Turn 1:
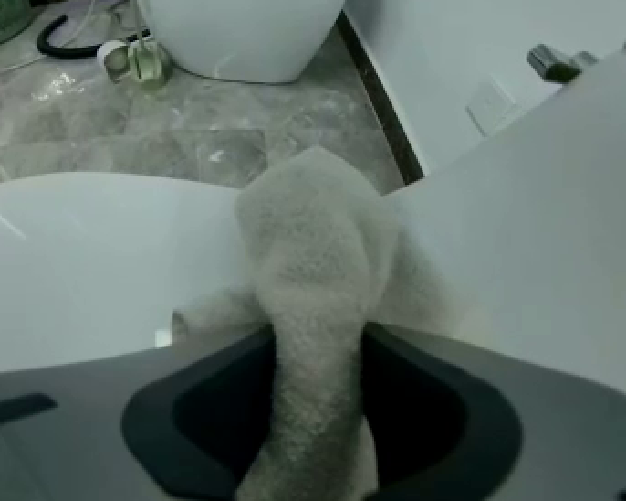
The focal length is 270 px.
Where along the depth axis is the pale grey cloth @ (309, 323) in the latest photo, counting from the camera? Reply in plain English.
I'd say 0.095 m.
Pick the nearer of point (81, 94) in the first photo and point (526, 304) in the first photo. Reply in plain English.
Closer: point (526, 304) in the first photo
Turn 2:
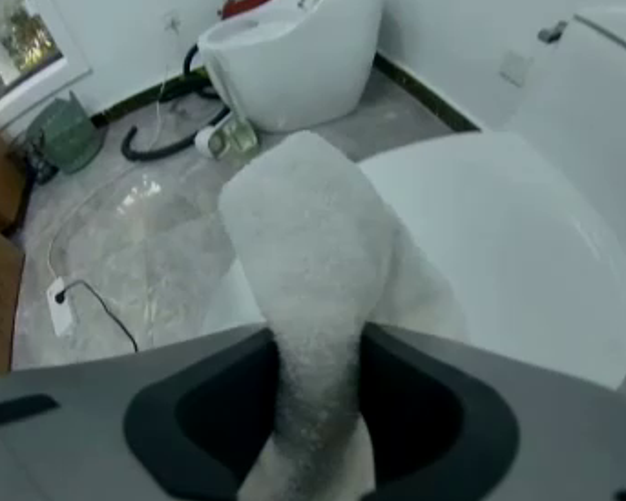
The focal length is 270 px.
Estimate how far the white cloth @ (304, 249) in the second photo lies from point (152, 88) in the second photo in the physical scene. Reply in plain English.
Somewhere around 1.719 m.
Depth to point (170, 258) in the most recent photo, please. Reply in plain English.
I'd estimate 0.839 m.
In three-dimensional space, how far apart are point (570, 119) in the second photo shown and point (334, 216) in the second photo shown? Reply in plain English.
Roughly 0.402 m in a straight line.
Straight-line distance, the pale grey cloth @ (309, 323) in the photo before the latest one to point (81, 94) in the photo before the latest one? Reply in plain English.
Looks like 1.043 m.
